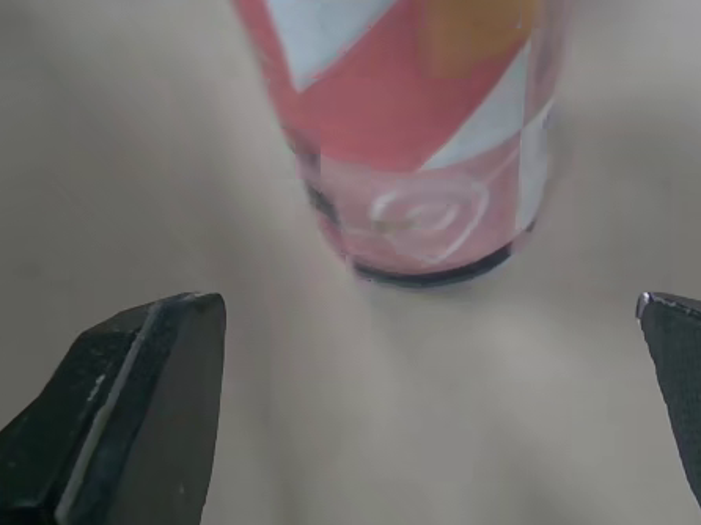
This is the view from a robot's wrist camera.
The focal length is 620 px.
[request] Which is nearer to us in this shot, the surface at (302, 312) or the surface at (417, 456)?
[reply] the surface at (417, 456)
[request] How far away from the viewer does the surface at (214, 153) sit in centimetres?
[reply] 19.4 cm
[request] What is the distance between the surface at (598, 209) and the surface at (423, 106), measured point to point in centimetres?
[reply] 7.5 cm
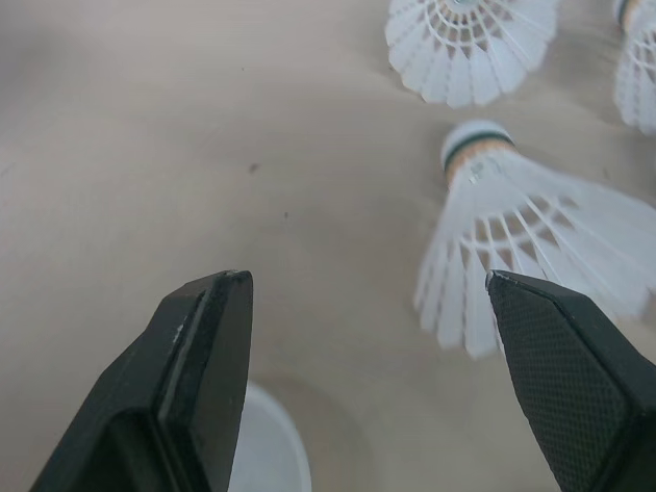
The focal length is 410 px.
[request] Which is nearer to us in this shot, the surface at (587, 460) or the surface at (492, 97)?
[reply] the surface at (587, 460)
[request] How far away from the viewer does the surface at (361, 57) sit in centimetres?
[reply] 19.2 cm
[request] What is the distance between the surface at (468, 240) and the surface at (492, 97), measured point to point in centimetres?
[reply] 7.1 cm
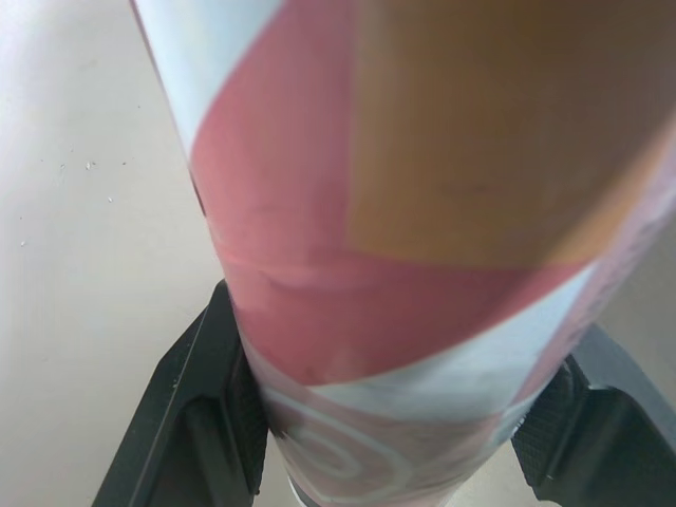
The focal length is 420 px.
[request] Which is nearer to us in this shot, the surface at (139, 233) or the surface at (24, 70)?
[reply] the surface at (139, 233)
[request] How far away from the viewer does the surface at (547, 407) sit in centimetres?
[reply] 6.4 cm
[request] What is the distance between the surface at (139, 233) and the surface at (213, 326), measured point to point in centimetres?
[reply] 8.5 cm
